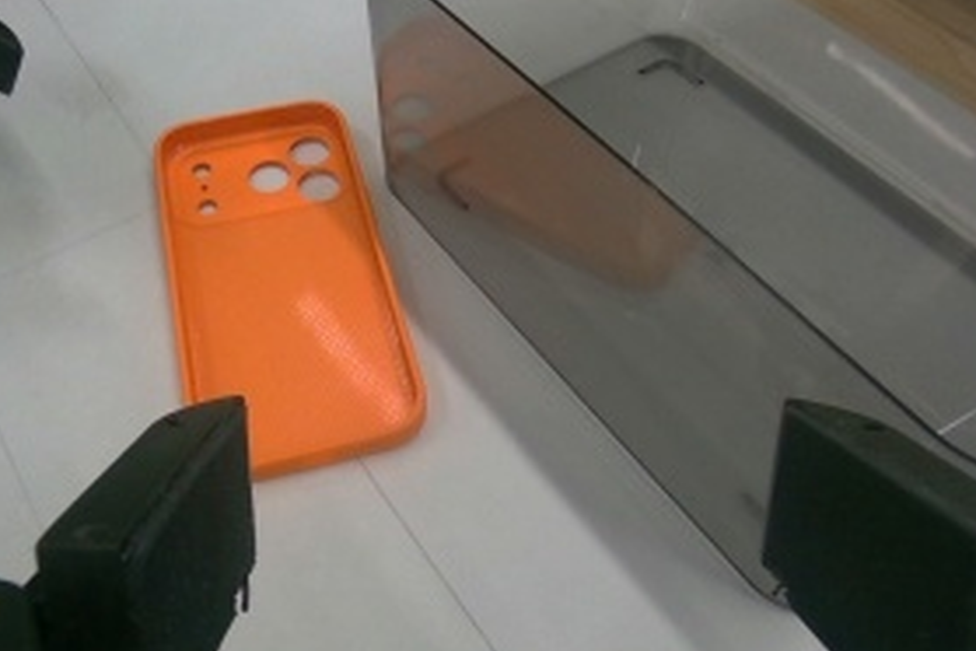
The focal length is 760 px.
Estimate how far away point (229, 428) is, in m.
0.091
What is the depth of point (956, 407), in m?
0.251
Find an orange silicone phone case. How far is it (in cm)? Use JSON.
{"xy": [288, 316], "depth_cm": 26.8}
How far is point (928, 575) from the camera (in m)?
0.072
